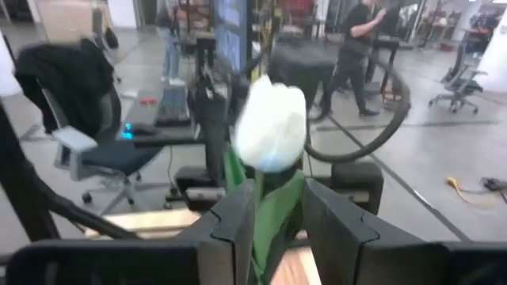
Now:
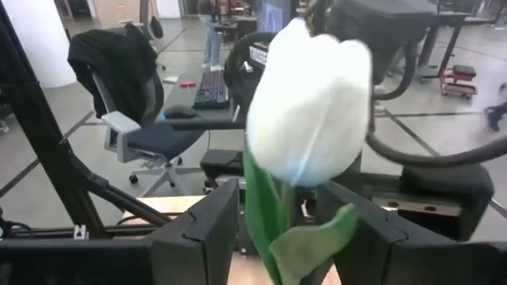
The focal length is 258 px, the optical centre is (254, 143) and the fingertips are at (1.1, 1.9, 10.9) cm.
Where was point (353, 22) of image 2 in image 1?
[284, 69]
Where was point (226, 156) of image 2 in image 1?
[196, 170]
